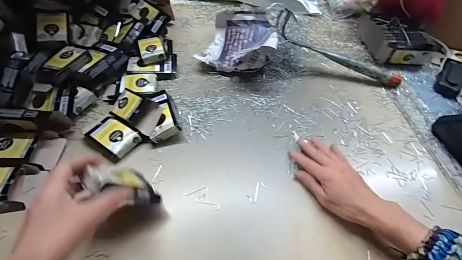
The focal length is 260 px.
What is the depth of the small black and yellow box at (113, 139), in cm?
43.9
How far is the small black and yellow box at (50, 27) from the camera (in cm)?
48.2
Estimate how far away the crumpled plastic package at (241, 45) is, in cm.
60.0
